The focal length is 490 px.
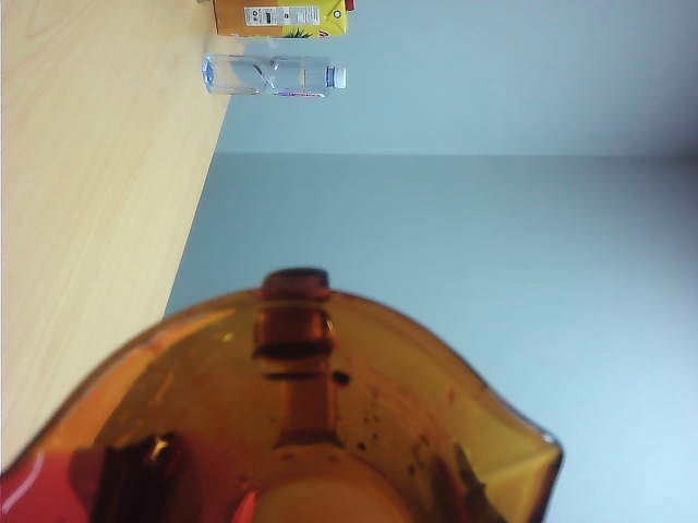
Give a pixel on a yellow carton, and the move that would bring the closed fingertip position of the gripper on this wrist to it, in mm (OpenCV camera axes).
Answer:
[280,17], offset (-118, -450, 754)

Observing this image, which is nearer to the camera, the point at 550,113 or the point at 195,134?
the point at 195,134

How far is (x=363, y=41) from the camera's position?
2.090 m

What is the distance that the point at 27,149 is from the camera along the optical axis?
0.409m

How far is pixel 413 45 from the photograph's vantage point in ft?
6.865

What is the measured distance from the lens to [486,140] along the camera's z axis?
8.060 ft

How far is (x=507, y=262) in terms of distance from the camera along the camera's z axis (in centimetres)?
214.5

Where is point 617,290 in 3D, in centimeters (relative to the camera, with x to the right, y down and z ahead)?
(107.0, 12.4, 203.2)

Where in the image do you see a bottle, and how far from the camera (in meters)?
(274,73), 0.816 meters

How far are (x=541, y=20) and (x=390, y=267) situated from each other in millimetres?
1161

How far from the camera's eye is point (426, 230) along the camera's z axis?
89.29 inches

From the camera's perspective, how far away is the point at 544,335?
1.919 meters

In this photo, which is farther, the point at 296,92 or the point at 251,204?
the point at 251,204

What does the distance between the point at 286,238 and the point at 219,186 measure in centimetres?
48.5

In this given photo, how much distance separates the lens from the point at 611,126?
7.747ft

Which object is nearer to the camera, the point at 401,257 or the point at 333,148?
the point at 401,257

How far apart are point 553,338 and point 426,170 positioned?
104.0 cm

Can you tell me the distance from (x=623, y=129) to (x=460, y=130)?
2.490 ft

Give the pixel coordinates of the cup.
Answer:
(327, 414)

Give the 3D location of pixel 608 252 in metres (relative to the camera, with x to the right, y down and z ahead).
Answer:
(1.094, -0.033, 2.157)
